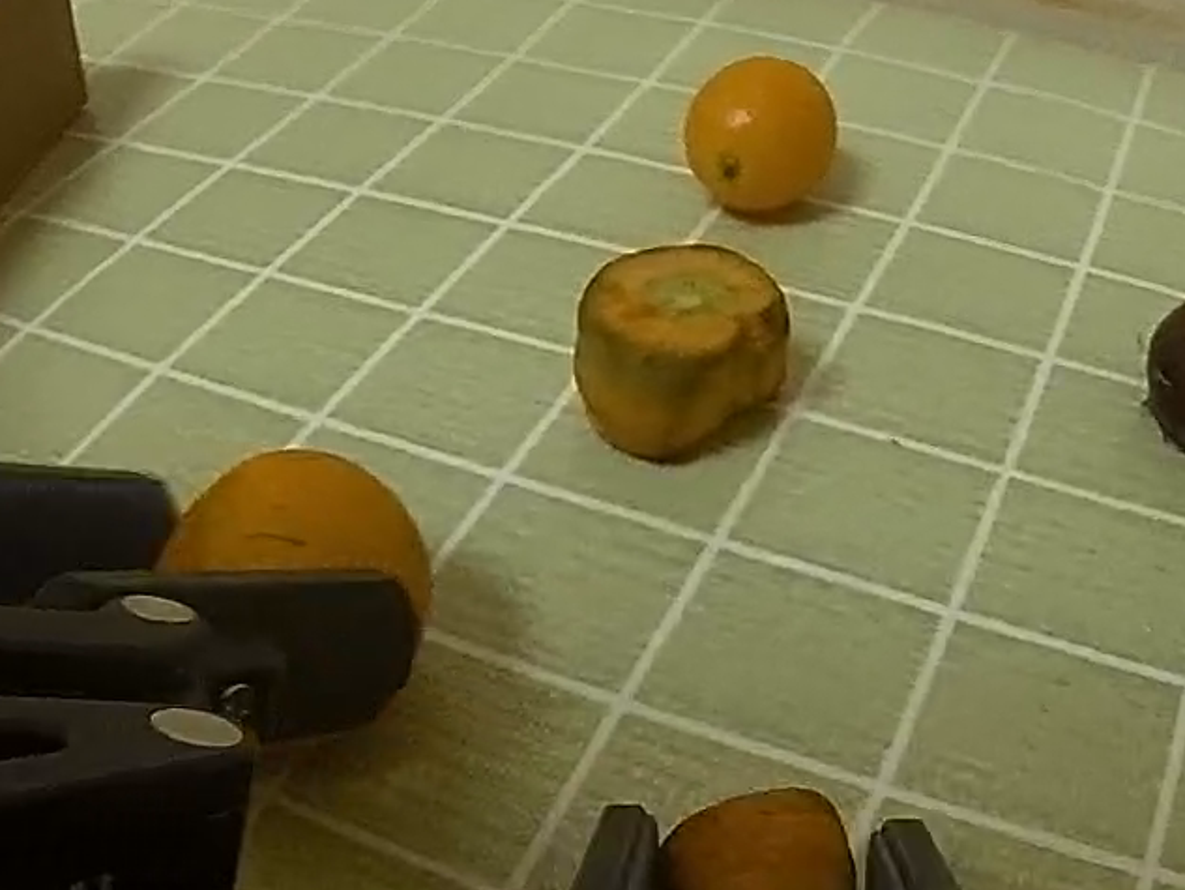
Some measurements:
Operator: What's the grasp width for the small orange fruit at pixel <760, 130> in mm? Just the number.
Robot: 32
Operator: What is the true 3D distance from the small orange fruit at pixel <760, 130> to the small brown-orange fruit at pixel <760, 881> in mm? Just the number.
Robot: 180
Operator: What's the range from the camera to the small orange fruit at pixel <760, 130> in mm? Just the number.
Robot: 271
